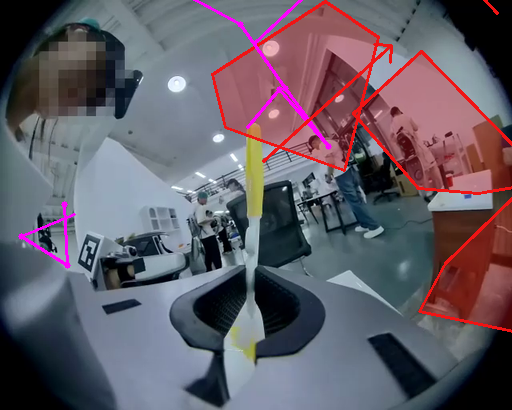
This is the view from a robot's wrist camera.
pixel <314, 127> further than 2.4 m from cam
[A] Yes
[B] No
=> A
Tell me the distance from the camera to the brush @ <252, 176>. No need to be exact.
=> 0.1 m
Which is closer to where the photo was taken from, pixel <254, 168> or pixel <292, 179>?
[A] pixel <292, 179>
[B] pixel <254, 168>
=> B
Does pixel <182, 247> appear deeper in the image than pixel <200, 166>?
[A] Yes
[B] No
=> B
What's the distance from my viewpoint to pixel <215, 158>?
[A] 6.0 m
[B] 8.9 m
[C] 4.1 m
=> A
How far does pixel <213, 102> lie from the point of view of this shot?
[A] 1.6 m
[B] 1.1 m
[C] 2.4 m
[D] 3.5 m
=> D
